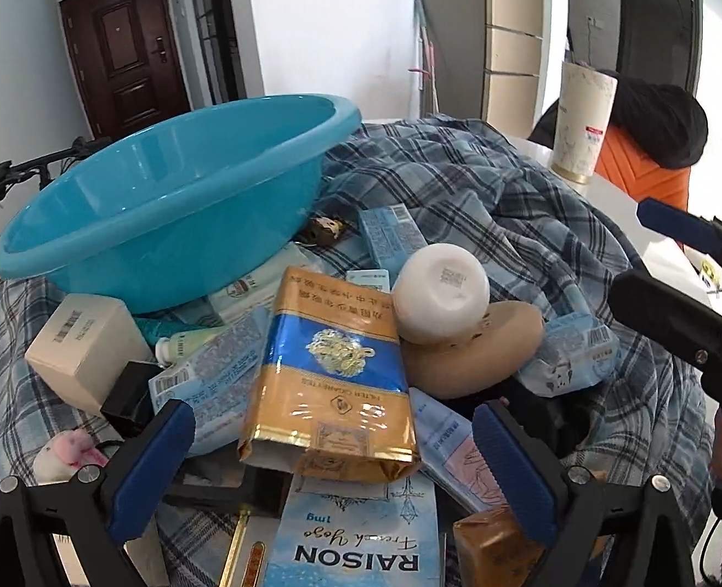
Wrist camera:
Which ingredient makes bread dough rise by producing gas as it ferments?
Yeast makes bread dough rise by producing carbon dioxide.
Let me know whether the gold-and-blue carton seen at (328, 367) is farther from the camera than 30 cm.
no
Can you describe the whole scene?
A jumble of cartons, tissue packs and other small items lies on a rumpled plaid cloth, with a large turquoise basin tilted behind them. Dark gripper parts with blue pads reach in from the lower corners and the right side. In the background are a brown door, pale walls and an orange chair with something black draped over it.
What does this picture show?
It shows a cluttered pile of small packages and other items on a plaid cloth beside a blue basin, with dark gripper jaws at the edges.
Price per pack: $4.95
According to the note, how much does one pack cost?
One pack costs $4.95.
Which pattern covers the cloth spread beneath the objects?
A plaid check
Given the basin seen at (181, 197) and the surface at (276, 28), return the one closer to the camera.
It's the basin seen at (181, 197).
